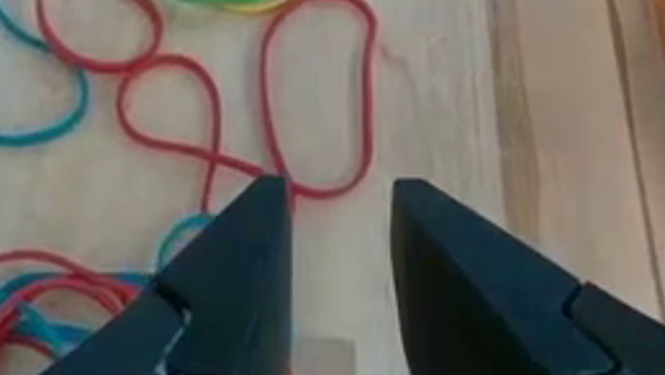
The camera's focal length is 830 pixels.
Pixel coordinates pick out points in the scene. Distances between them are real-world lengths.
<question>How far does pixel column 455, row 170 sit from pixel column 663, row 268?</question>
<answer>about 6.6 centimeters</answer>
<question>Report the depth value at pixel column 663, row 268.</question>
<answer>about 25.1 centimeters</answer>
<question>Of pixel column 596, row 39 and pixel column 494, row 235, which is a longer way from the camera?</question>
<answer>pixel column 596, row 39</answer>
<question>If I'm looking through this camera, how far away is pixel column 234, row 127?</question>
<answer>about 23.8 centimeters</answer>
